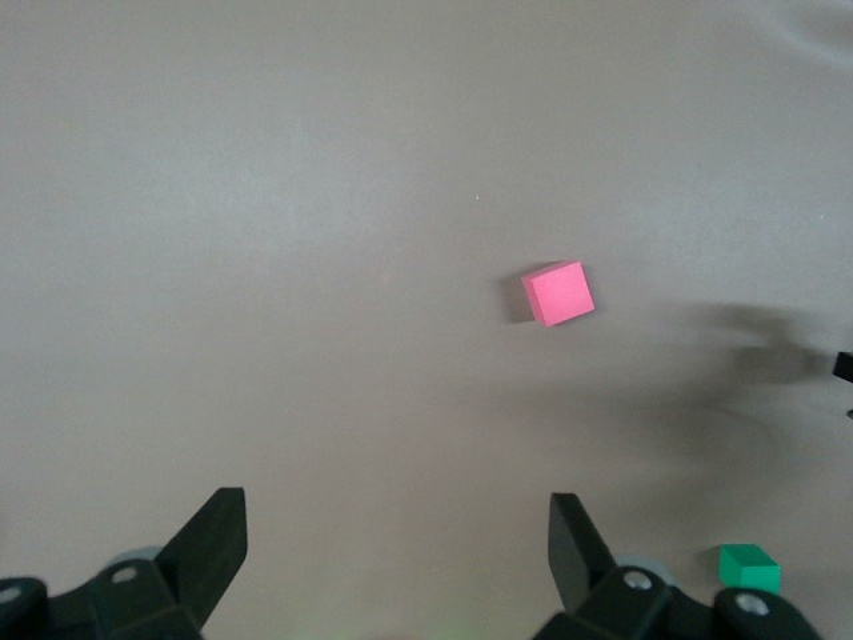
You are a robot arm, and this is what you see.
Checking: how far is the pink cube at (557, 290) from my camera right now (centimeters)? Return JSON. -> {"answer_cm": 59.3}
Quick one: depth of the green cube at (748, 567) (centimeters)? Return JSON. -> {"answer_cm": 65.3}
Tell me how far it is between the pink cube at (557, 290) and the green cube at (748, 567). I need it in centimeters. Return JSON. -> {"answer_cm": 44.0}
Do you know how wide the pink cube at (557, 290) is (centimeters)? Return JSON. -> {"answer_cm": 6.6}
